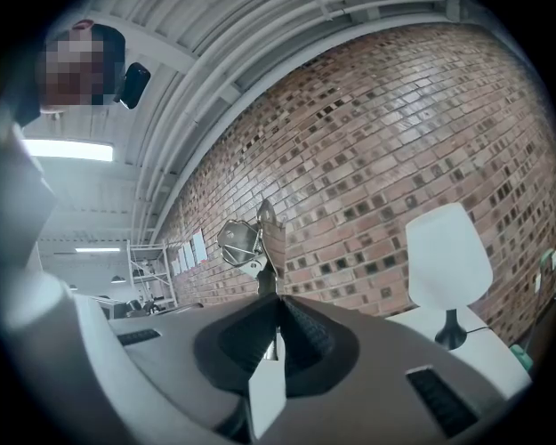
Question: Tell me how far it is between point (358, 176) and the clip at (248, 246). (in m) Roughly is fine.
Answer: Estimated: 0.56 m.

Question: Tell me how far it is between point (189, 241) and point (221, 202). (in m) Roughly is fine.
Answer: Estimated: 0.73 m.

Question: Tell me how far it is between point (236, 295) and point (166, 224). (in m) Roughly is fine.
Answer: Estimated: 1.95 m.

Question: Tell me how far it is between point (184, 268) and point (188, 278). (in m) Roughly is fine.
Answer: Estimated: 0.14 m.

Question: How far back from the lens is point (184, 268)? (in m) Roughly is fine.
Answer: The camera is 1.39 m from point (184, 268).

